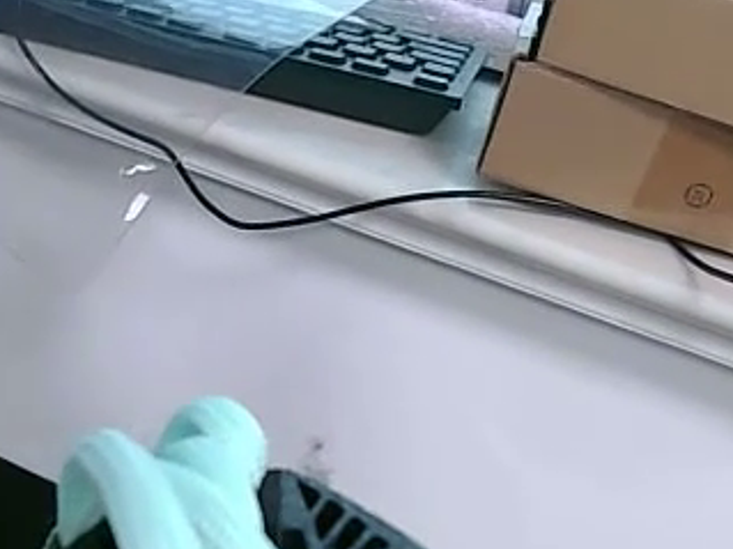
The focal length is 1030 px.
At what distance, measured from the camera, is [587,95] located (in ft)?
1.29

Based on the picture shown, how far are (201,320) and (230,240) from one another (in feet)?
0.18

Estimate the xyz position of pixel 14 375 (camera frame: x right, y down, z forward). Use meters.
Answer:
(-0.212, 0.061, 0.615)

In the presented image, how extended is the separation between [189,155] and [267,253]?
0.06m

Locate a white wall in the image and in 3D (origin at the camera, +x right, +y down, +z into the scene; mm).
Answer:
(669, 472), at (132, 87, 455)

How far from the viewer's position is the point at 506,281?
43.6 centimetres

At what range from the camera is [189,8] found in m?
0.52

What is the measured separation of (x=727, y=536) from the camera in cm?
45.7

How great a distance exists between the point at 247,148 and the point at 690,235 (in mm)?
188

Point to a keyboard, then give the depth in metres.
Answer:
(348,42), 0.522 metres

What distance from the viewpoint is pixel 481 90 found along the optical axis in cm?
53.3

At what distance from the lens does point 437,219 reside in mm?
429

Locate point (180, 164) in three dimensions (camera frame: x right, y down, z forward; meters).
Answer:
(-0.086, -0.051, 0.479)

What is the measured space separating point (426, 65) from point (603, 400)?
7.13 inches

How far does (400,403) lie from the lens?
1.639ft

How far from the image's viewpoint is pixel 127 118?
0.47m
